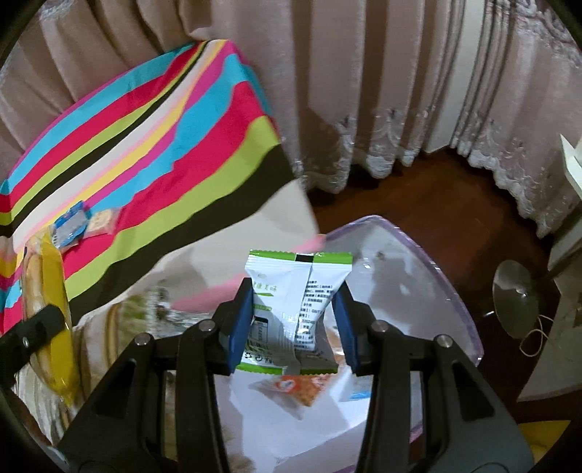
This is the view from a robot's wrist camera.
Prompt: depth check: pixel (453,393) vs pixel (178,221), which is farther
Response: That's pixel (178,221).

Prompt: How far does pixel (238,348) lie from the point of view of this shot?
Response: The depth is 7.8 cm.

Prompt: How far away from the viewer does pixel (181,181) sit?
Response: 28.9 cm, roughly.

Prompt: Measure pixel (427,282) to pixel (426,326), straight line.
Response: Roughly 7.7 cm in a straight line.

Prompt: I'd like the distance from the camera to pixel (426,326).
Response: Close to 25.9 cm.

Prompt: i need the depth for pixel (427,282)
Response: I'd say 24.2 cm.

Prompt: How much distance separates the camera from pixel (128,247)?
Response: The camera is 24.1 cm from pixel (128,247).

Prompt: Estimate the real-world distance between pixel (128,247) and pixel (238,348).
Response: It's about 25.6 cm.

